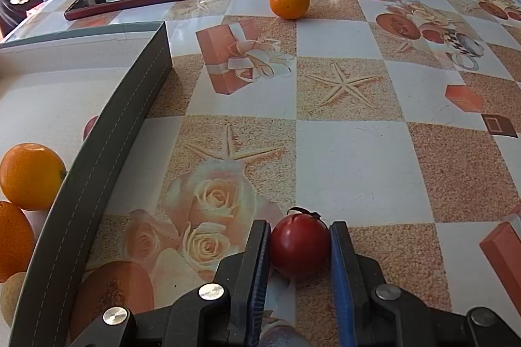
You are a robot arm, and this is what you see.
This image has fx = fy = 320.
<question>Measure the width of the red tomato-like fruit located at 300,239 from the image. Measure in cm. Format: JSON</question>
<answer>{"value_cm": 2.1}</answer>
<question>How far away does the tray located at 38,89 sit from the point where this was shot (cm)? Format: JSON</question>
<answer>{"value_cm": 18.4}</answer>
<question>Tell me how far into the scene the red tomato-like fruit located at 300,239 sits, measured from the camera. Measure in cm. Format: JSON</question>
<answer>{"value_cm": 10.6}</answer>
